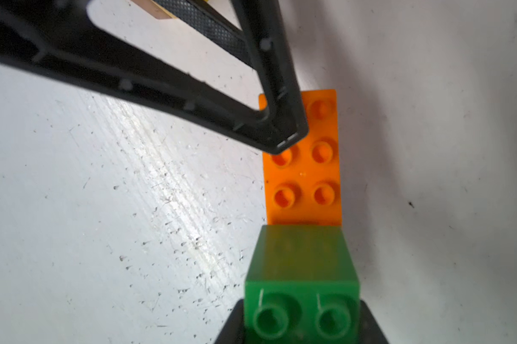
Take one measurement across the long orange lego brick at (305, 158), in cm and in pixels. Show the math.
Real size ≈ 2.8 cm
Edges: (262, 160), (339, 157)
Size in the image = √((339 - 262)² + (160 - 157)²) = 77 px
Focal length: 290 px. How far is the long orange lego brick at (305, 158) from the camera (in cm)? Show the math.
Distance = focal length × real size / size in the image = 290 × 2.8 / 77 = 10.5 cm
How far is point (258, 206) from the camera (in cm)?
17.9
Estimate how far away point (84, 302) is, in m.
0.184
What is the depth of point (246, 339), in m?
0.072
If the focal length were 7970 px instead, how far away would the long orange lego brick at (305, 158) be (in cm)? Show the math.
Distance = focal length × real size / size in the image = 7970 × 2.8 / 77 = 289.8 cm
